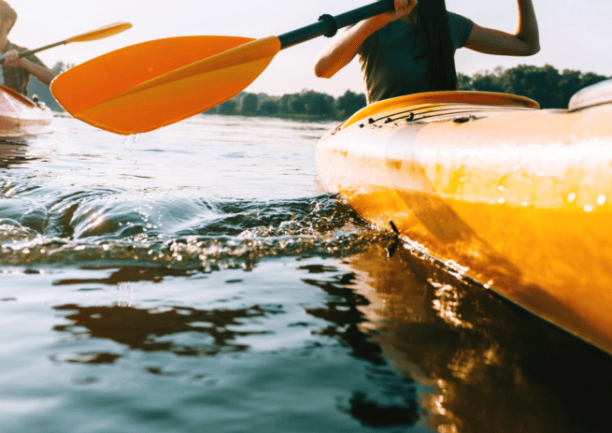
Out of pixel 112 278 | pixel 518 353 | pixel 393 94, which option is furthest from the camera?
pixel 393 94

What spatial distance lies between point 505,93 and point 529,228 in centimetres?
184

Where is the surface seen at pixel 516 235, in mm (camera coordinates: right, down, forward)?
(709, 61, 1856)

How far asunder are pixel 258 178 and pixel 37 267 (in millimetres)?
3810

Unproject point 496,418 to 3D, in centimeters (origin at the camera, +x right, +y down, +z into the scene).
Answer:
(49, 51, 144)

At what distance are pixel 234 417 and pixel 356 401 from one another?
32cm

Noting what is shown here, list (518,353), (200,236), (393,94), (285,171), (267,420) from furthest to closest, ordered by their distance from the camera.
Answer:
(285,171), (393,94), (200,236), (518,353), (267,420)

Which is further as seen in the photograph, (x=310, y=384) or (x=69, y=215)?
(x=69, y=215)

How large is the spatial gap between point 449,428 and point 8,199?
3.36 m

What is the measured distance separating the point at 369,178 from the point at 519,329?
153 cm

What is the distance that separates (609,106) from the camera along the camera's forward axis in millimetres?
1609

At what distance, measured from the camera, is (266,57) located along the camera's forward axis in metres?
3.51

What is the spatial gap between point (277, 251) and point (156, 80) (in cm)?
127

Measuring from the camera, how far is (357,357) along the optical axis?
1.78 meters

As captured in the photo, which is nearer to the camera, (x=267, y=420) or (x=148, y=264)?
(x=267, y=420)

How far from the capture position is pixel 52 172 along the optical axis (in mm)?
5545

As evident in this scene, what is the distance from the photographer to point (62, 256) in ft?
9.01

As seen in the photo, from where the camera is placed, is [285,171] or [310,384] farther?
[285,171]

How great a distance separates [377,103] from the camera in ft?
12.5

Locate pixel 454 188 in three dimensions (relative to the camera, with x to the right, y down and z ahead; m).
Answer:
(0.60, -0.12, 2.24)

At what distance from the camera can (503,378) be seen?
5.43 feet

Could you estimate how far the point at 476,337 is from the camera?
1.94 meters

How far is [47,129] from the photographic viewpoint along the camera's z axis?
11739mm
